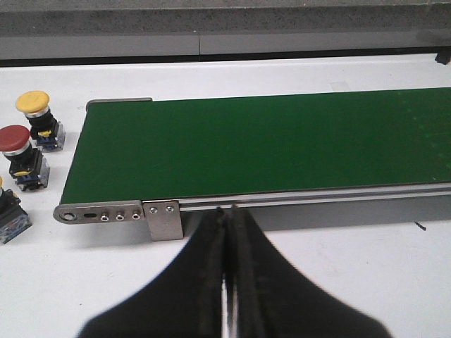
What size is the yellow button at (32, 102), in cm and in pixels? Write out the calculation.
True span ≈ 3.6 cm
Edges: (16, 102), (48, 102)
Span in pixels = 48 − 16 = 32 px
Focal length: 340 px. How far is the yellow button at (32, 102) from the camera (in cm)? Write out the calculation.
Distance from the camera = focal length × true span ÷ span in pixels = 340 × 3.6 ÷ 32 = 38.2 cm
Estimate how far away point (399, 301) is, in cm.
33.1
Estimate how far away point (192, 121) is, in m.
0.401
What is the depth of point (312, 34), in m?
0.595
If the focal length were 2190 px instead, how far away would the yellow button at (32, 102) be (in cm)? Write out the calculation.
Distance from the camera = focal length × true span ÷ span in pixels = 2190 × 3.6 ÷ 32 = 246.4 cm
